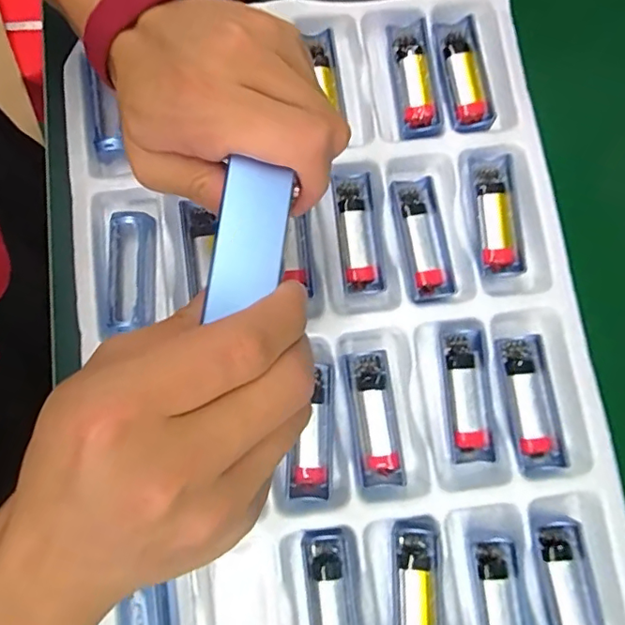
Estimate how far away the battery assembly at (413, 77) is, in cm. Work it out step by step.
Edges: (409, 35), (421, 129)
Real span ≈ 6.7 cm
Apparent span = √((421 − 409)² + (129 − 35)²) = 95 px
Focal length ≈ 530 px
Depth = focal length × real span / apparent span = 530 × 6.7 / 95 = 37.4 cm
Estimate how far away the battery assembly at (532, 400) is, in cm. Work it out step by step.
Edges: (516, 341), (540, 460)
Real span ≈ 7.6 cm
Apparent span = √((540 − 516)² + (460 − 341)²) = 121 px
Depth = focal length × real span / apparent span = 530 × 7.6 / 121 = 33.3 cm
